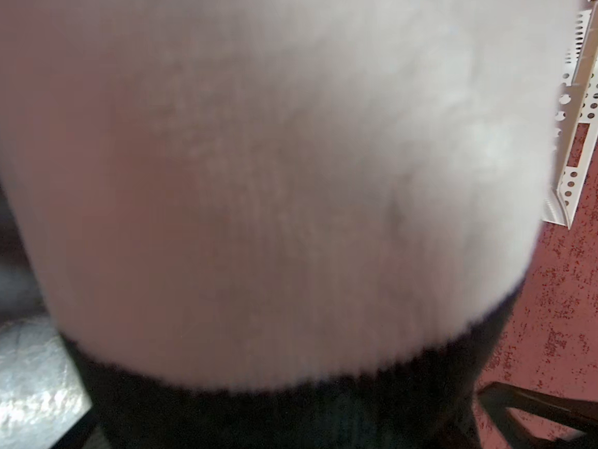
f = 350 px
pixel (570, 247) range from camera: 25.6 inches.
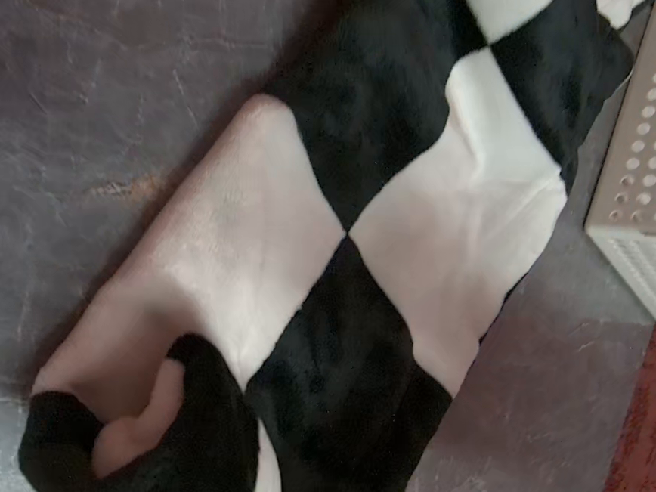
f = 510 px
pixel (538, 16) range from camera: 12.7 inches.
